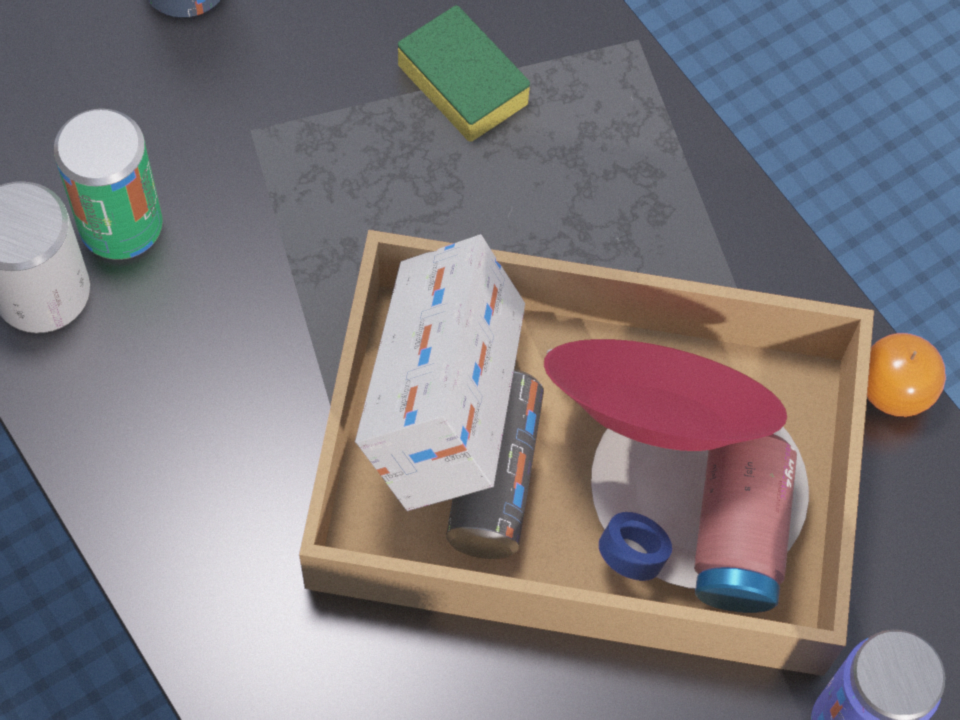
How far off is the jar at [885, 681] from the can at [38, 260], in metres? Use a full sentence.
Going straight from the can at [38, 260] to the jar at [885, 681] covers 0.66 metres.
Less than 2 metres from the camera: is that where the jar at [885, 681] is?
yep
So how far is point [217, 657] from point [572, 618], in metres? Use a full sentence.
The 3D distance between point [217, 657] and point [572, 618] comes to 0.25 metres.
Quick sanity check: point [217, 657] more than 0.9 metres out from the camera?
yep
Estimate depth: the can at [38, 260]. Use metres. Use a full sentence.
The estimated depth of the can at [38, 260] from the camera is 1.37 metres.
What's the distance from my viewpoint to point [507, 538], in metres? Use a full sentence.
The range from the camera to point [507, 538] is 1.36 metres.
Compute the depth of point [114, 369] in camera coordinates. Use metres. Use a full sentence.
Looking through the camera, point [114, 369] is about 1.46 metres away.
